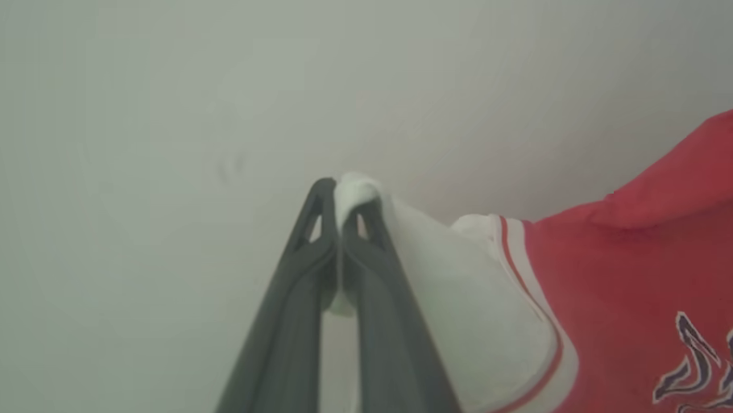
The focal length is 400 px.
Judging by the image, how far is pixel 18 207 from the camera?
9.74 inches

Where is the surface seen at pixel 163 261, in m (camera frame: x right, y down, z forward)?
(-0.148, 0.040, 0.286)

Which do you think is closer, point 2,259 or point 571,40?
point 2,259

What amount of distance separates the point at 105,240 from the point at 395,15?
0.256m

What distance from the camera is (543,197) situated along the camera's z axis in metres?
0.352

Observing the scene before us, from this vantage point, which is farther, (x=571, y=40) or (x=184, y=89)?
(x=571, y=40)

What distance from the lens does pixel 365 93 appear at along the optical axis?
276 millimetres

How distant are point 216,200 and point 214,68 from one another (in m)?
0.092

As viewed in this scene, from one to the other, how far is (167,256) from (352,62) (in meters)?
0.194

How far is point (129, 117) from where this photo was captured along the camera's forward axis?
24.4 cm

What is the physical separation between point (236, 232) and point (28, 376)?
196 millimetres

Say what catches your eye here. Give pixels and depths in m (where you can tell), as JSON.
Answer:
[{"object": "garment", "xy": [686, 262]}, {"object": "pale plain wall", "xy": [162, 45], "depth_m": 0.233}]

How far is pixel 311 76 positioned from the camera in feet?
0.861

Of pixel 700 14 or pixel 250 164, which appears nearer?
pixel 250 164

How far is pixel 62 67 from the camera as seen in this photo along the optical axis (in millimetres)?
224

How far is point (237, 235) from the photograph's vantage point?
292 mm

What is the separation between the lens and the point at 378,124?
0.287 metres

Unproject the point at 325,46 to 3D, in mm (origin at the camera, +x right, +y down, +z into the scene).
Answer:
(-28, -110, 257)
